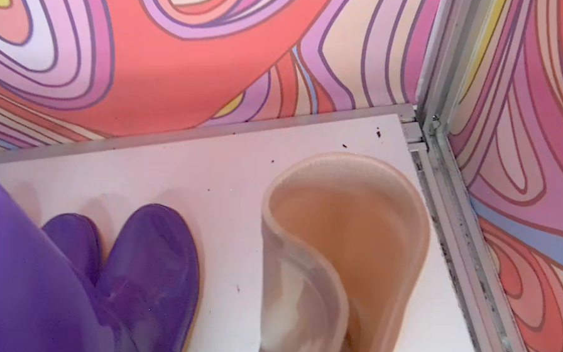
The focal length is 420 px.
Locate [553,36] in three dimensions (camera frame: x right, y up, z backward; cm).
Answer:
(20.3, 9.8, -31.6)

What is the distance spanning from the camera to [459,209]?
19.83 inches

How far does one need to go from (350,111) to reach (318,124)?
0.175 ft

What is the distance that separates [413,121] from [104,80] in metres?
0.38

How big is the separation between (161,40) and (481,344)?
42.3 centimetres

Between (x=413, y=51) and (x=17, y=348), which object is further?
(x=413, y=51)

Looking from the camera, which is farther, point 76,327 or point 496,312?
point 496,312

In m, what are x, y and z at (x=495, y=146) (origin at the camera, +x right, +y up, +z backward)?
(0.214, 0.028, -0.429)

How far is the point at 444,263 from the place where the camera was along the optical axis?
1.371ft

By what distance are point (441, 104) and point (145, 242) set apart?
1.214ft

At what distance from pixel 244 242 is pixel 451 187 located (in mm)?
263

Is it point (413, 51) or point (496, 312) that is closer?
point (496, 312)

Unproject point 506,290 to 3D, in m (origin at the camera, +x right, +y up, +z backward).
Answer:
(0.229, -0.108, -0.446)

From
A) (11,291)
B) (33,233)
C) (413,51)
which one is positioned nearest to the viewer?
(11,291)

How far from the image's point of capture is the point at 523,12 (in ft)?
1.16

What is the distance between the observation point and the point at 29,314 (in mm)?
196

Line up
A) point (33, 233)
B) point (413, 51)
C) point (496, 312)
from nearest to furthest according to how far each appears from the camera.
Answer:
1. point (33, 233)
2. point (496, 312)
3. point (413, 51)

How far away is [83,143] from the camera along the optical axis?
550 mm

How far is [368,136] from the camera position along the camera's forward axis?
50.2cm

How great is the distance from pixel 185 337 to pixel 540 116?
0.35 m

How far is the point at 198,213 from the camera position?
46.6 cm

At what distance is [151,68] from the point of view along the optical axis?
480 mm

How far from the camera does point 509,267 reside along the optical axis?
432 mm
